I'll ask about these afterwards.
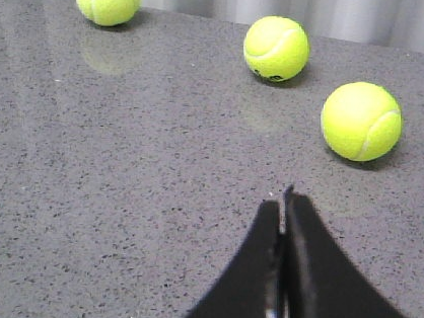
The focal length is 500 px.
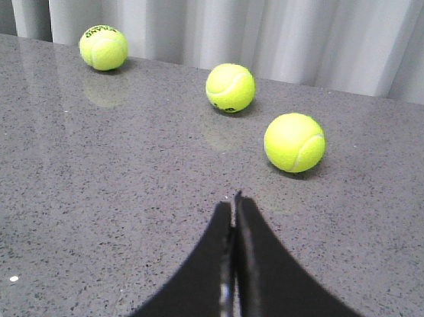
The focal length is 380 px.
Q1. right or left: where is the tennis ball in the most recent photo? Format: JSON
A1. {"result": "right"}

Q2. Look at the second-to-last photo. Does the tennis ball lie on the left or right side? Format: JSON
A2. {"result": "right"}

